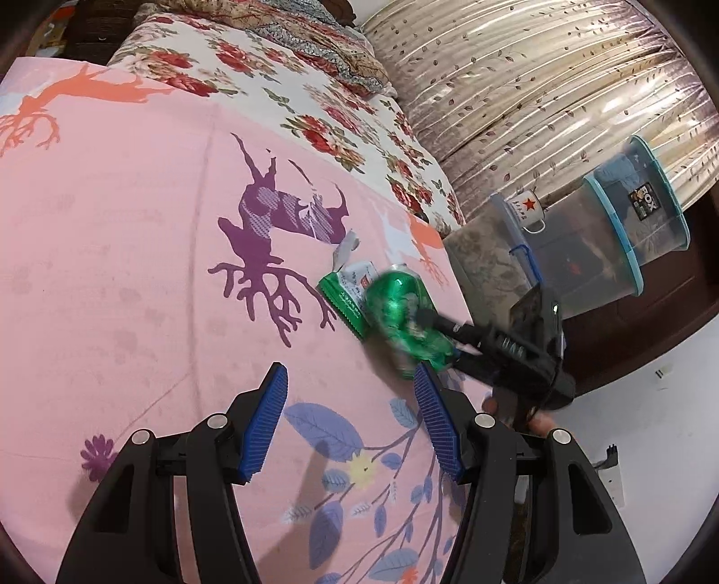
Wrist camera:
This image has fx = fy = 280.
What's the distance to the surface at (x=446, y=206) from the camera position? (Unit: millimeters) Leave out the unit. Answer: 1128
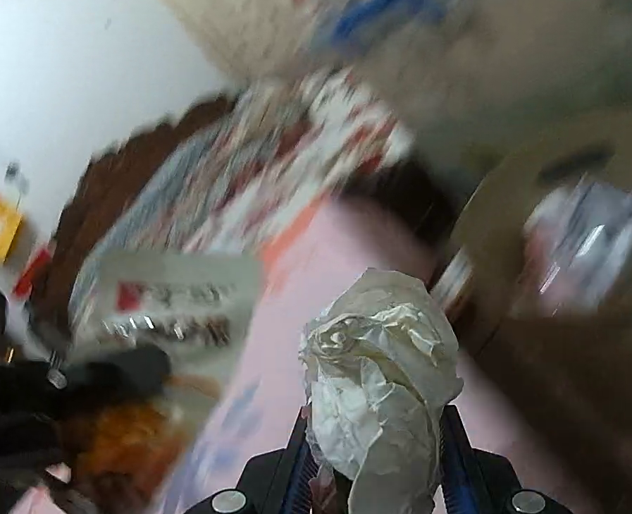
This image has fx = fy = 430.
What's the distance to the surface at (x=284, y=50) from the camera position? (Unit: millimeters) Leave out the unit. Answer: 1868
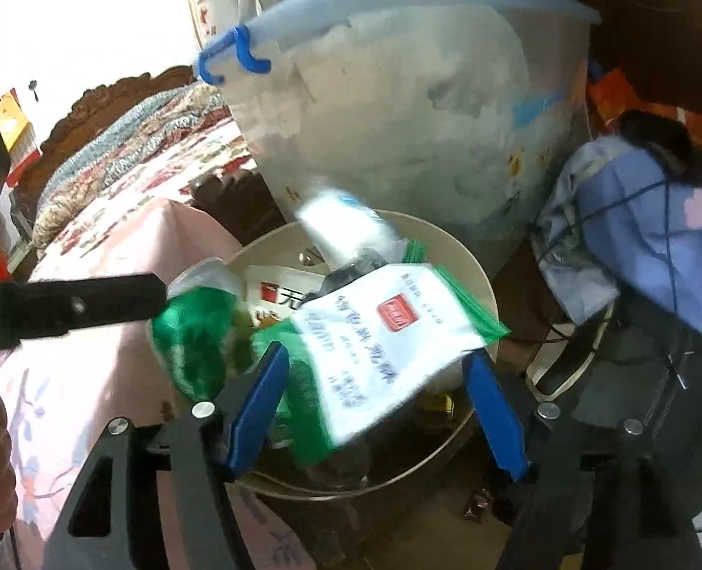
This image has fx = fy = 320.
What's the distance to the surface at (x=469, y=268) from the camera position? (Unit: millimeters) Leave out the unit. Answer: 186
